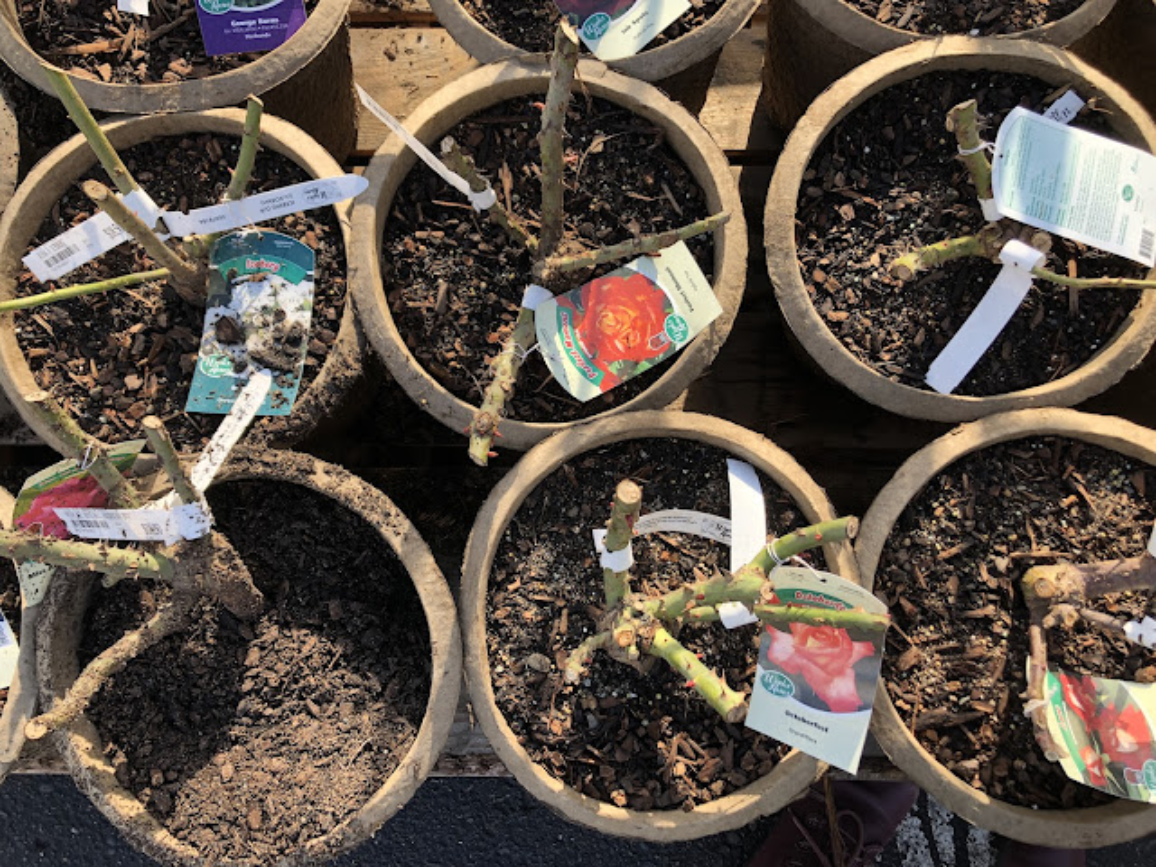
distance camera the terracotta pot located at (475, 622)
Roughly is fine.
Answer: about 73 centimetres
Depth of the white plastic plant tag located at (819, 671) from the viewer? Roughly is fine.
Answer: about 66 centimetres
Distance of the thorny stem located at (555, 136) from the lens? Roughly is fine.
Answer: about 62 centimetres
